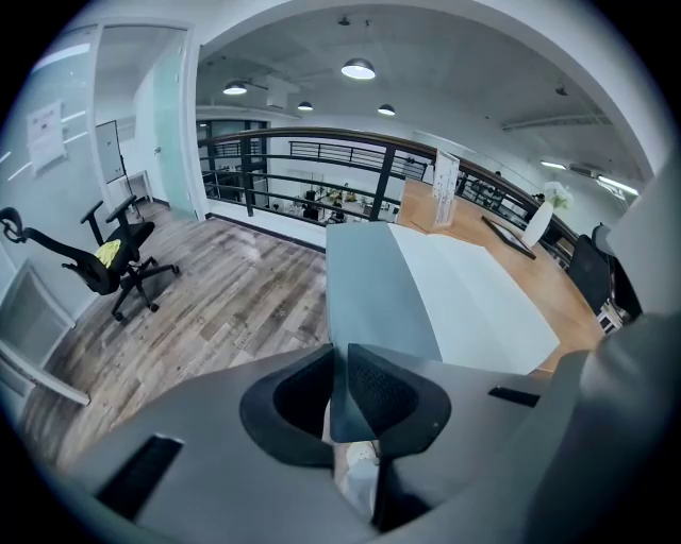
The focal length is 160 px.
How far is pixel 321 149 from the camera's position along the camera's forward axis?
5631mm

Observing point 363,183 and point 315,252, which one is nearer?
point 315,252

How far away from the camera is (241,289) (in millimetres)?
1028

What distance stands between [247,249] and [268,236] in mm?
278

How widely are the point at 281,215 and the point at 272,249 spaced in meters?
0.495

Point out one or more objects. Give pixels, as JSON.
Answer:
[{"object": "grey cover", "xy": [374, 281]}]

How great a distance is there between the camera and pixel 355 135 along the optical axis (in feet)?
2.880

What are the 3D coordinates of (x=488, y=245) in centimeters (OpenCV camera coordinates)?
(35.9, -5.6, 30.6)

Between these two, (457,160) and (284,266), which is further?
(284,266)

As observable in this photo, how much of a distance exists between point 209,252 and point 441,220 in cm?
175.6

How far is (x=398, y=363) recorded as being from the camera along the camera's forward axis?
0.078 metres

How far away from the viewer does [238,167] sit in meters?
4.382

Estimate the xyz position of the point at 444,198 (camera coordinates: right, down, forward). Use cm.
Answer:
(20.4, -14.0, 27.0)

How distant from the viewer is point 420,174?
16.618 feet

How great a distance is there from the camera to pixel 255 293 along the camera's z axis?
102.2cm

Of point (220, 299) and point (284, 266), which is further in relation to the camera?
point (284, 266)

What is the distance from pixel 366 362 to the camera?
8.5cm

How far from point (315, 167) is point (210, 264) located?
21.202 feet
